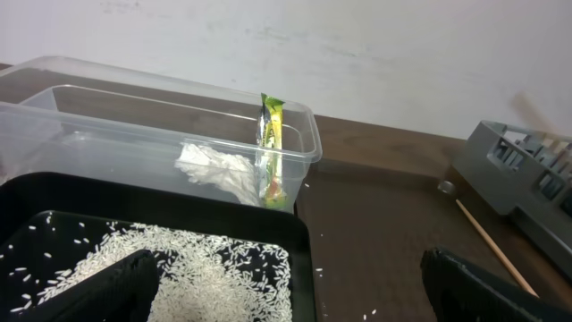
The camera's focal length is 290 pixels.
Q1. How far must the arm move sideways so the gripper is aligned with the black tray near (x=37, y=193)?
A1. left by 23.0 cm

Q2. Could you estimate how far the black tray is from the camera?
A2. 26.3 cm

